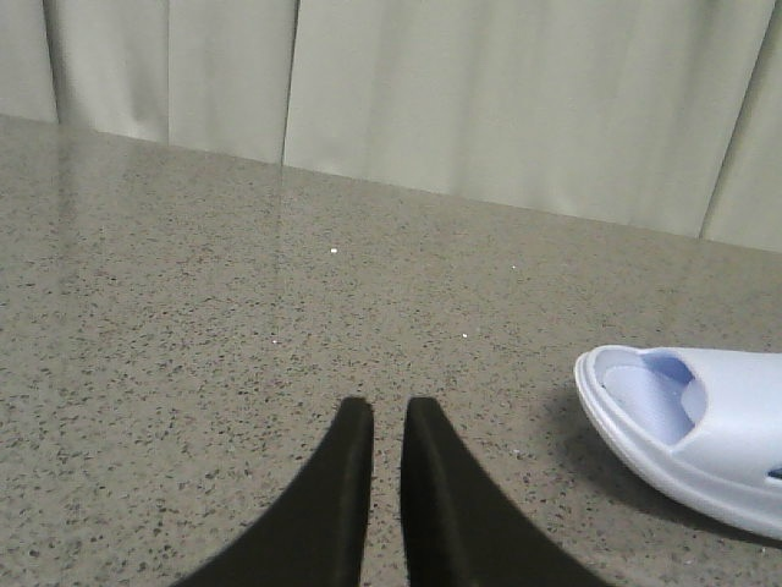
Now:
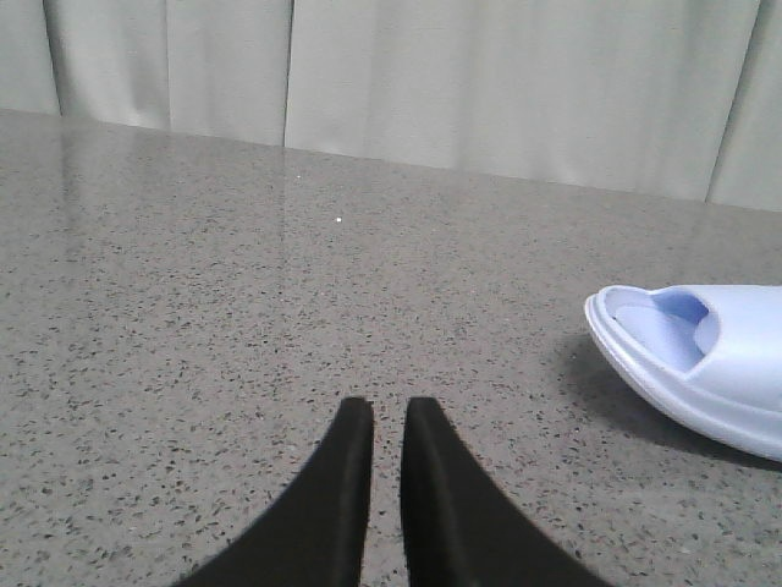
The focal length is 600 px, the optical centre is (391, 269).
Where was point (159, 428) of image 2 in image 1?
[146, 487]
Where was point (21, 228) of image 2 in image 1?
[15, 253]
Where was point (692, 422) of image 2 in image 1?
[675, 496]
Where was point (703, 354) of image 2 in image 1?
[691, 423]
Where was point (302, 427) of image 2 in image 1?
hidden
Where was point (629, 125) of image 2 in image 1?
[627, 159]
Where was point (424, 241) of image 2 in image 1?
[418, 277]
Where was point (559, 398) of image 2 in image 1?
[546, 458]
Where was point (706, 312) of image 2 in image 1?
[694, 378]
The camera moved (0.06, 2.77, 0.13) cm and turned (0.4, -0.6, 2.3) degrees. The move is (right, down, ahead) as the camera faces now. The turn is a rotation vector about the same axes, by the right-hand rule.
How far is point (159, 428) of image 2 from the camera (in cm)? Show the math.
In image 1: (146, 487)
Lens distortion: small
With the camera's turn undone = (146, 487) rotated by (-0.4, 0.6, -2.3) degrees = (162, 500)
Shift in y = 500 - 428 = 72 px
Pixels from centre = 500 - 269 = 231 px
Depth = (focal length * move down - pixels from centre * move ahead) / shift = (600 * 2.77 - 231 * 0.13) / 72 = (1662 - 30.03) / 72 = 1631.97 / 72 = 22.7 cm
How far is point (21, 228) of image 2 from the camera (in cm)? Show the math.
In image 1: (15, 253)
Lens distortion: small
With the camera's turn undone = (15, 253) rotated by (-0.4, 0.6, -2.3) degrees = (23, 272)
Shift in y = 272 - 228 = 44 px
Pixels from centre = 272 - 269 = 3 px
Depth = (focal length * move down - pixels from centre * move ahead) / shift = (600 * 2.77 - 3 * 0.13) / 44 = (1662 - 0.39) / 44 = 1661.61 / 44 = 37.8 cm
